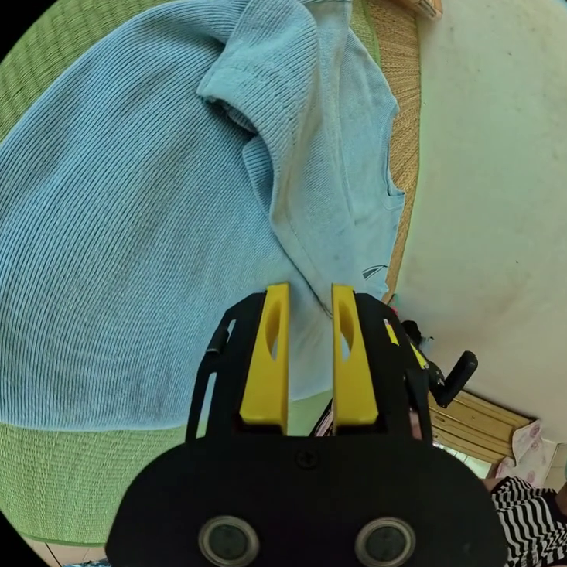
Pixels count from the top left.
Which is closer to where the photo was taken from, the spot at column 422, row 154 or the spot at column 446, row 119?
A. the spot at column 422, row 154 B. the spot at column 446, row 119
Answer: B
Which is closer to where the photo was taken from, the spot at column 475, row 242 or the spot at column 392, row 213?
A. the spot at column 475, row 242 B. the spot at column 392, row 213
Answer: B
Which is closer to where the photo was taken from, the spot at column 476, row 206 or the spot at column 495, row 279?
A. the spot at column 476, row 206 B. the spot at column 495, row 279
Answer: A
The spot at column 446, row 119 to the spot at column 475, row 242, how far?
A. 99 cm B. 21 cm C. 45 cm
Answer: C
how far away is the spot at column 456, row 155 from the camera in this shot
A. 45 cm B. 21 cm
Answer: A
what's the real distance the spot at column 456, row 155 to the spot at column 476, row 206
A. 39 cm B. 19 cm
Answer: B
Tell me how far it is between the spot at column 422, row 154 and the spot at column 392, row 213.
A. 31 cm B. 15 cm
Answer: A
